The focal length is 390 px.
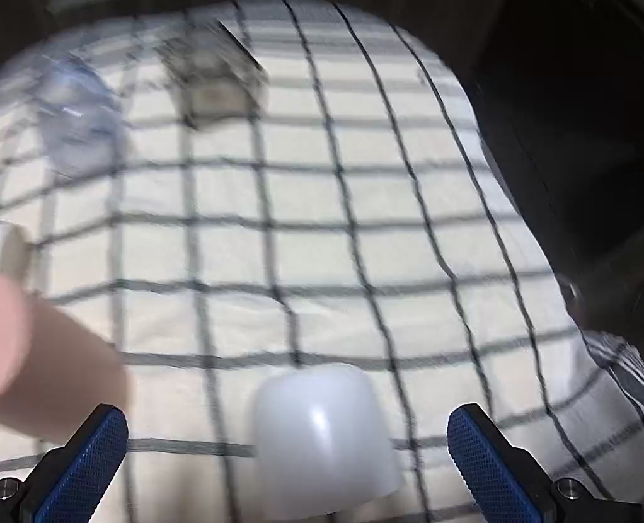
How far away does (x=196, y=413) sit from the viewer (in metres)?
0.199

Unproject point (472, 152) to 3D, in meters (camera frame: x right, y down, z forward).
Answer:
(0.138, -0.101, 0.326)

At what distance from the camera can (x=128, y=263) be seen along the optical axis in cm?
23.5

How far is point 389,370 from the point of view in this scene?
228 mm

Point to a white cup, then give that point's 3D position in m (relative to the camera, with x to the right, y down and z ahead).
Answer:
(324,443), at (0.002, 0.096, 0.190)

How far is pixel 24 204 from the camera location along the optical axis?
0.243 m

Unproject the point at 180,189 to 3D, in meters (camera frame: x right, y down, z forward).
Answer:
(-0.102, -0.054, 0.266)

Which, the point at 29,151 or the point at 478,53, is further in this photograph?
the point at 478,53

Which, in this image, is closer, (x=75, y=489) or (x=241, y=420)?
(x=75, y=489)

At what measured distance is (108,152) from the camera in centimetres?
25.6

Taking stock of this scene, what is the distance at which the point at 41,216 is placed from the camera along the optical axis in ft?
0.791

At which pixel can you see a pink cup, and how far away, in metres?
[9,368], 0.100 metres

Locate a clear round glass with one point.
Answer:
(75, 122)

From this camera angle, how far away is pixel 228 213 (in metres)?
0.263

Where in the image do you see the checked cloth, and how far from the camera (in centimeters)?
(292,248), 25.6 centimeters

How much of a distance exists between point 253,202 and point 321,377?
0.429ft

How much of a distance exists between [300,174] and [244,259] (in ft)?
0.269

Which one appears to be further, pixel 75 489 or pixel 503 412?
pixel 503 412

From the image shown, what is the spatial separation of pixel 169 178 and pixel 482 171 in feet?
0.851

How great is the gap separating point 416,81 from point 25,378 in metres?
0.399

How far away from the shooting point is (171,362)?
21.0 centimetres

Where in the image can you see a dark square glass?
(217, 75)
